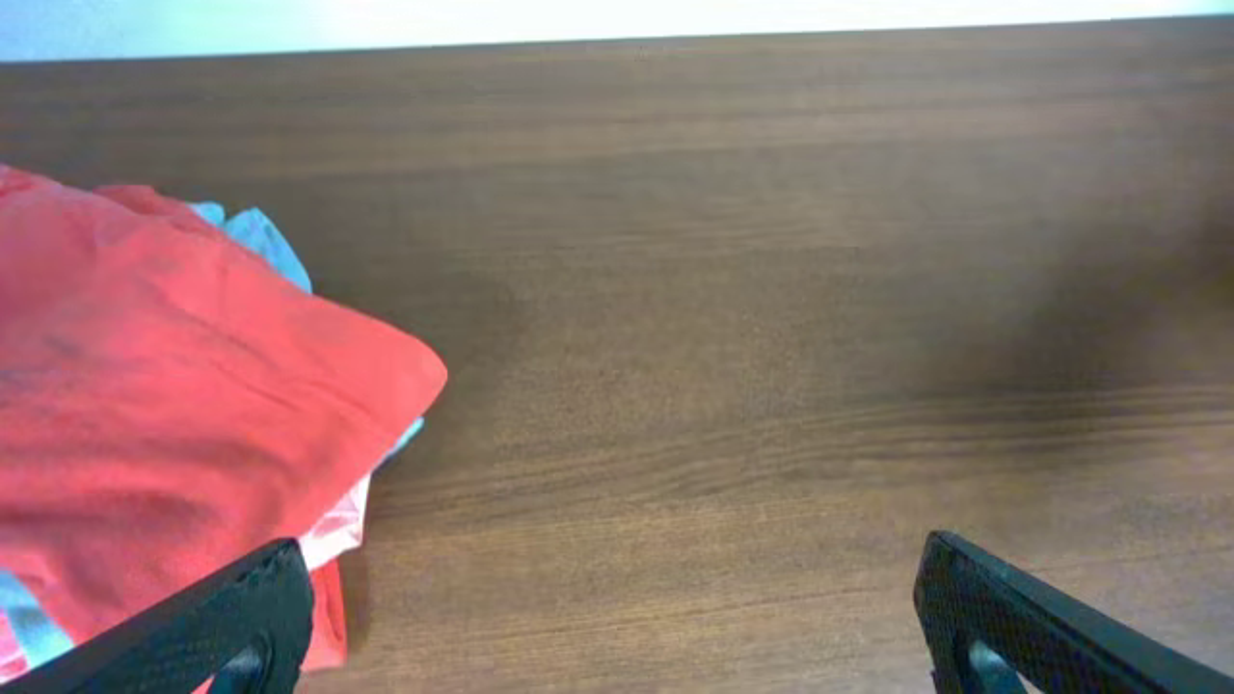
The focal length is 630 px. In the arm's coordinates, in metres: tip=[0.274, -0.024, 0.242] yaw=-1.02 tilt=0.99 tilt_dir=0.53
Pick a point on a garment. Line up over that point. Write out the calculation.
Garment: pixel (151, 317)
Where the gripper would land: (595, 669)
Offset right in the picture ≈ -0.197 m
Offset up in the picture ≈ 0.126 m
Picture right, in the arm's axes = (cos(yaw), sin(yaw)) = (cos(-1.02), sin(-1.02)) = (0.523, -0.852)
Picture up, in the arm's axes = (-sin(yaw), cos(yaw)) = (0.852, 0.523)
Move = offset right × picture right + offset up × picture up = -0.197 × (0.523, -0.852) + 0.126 × (0.852, 0.523) = (0.004, 0.234) m
New position = tip + move = (0.274, -0.024) + (0.004, 0.234) = (0.278, 0.210) m
Distance to move = √(0.004² + 0.234²) = 0.234 m
Lined up before the move (within 0.02 m)? 0.234 ≥ 0.02, so no
